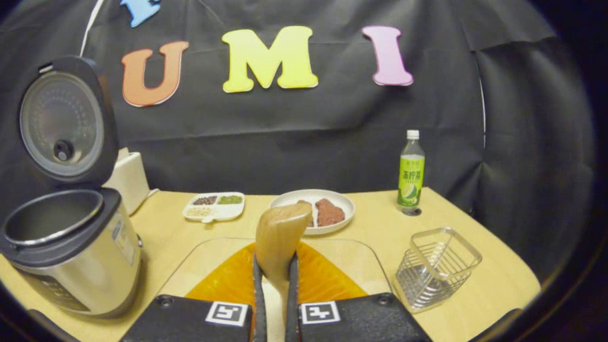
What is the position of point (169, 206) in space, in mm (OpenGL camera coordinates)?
(-388, -127, -531)

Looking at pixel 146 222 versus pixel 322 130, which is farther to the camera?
pixel 322 130

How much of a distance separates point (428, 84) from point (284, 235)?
2.991 feet

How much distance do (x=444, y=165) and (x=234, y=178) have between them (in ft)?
2.911

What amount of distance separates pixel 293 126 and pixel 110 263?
0.713 m

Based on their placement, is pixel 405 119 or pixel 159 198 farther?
pixel 405 119

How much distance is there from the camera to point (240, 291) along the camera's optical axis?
0.084 m

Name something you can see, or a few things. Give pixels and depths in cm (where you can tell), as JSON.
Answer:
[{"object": "rice cooker", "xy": [67, 249]}, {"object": "wooden spoon", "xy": [279, 235], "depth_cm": 11.4}, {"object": "wire chopstick holder", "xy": [436, 266]}, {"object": "pale wooden worktop", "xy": [178, 237], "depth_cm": 39.4}]

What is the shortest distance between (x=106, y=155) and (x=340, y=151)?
72.0 cm

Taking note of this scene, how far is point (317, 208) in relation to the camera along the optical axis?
1.804 feet

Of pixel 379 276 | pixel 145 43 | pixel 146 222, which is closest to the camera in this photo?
pixel 379 276

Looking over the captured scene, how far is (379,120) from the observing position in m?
0.761

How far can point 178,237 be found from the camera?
392mm

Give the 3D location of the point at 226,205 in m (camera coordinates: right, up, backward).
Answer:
(-0.209, -0.109, -0.548)

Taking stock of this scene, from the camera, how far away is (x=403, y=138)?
0.777 m

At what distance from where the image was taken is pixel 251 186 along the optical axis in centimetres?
80.4

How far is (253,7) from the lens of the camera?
0.594 m

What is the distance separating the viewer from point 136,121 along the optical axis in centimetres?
61.3
